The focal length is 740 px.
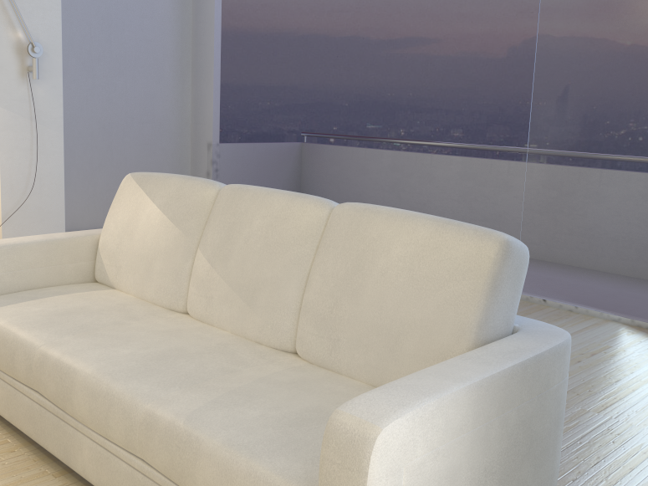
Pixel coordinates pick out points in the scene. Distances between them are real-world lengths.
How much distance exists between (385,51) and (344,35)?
1.89 ft

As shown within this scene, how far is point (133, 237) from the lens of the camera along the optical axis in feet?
9.67

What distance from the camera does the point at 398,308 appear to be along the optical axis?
2.05m

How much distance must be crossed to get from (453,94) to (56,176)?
674 centimetres

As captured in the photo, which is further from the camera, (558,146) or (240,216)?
(558,146)

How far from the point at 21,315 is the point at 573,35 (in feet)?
11.0

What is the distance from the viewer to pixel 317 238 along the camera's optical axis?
2363mm

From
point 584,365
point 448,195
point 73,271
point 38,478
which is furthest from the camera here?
point 448,195

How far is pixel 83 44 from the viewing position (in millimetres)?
5958

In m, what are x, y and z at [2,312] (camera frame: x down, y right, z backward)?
(0.25, -1.15, -2.65)

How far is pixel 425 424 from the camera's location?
1.50 metres

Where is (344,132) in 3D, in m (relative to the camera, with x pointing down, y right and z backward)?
(-1.48, 0.28, -9.91)

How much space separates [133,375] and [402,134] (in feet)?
26.7

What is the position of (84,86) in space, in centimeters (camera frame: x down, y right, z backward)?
(-128, -197, -602)

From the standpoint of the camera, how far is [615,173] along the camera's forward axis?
4195 millimetres

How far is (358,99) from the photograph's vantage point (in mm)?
9816

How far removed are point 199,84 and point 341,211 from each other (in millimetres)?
4733

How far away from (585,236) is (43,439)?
321 centimetres

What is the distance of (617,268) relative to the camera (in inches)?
167

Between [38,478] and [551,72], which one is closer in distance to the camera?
[38,478]

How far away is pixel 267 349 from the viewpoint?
7.81 feet

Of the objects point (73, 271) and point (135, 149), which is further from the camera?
point (135, 149)

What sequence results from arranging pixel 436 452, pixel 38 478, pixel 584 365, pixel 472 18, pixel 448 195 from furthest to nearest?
pixel 472 18 > pixel 448 195 > pixel 584 365 > pixel 38 478 > pixel 436 452
